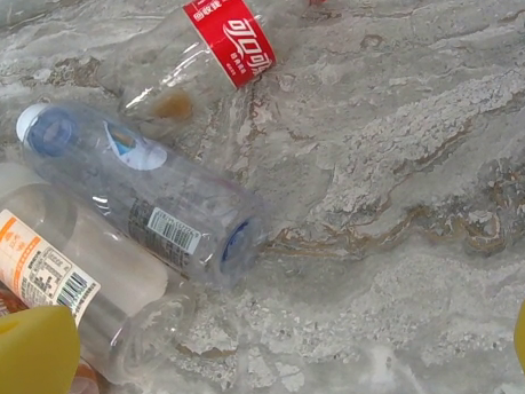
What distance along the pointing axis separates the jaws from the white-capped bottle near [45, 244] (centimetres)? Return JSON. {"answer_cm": 12.2}
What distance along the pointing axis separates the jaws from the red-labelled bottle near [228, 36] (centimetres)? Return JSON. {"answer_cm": 19.4}
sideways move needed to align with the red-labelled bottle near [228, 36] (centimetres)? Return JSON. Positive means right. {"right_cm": -3.7}
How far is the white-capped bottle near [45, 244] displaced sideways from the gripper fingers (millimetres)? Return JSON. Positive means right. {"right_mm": -130}
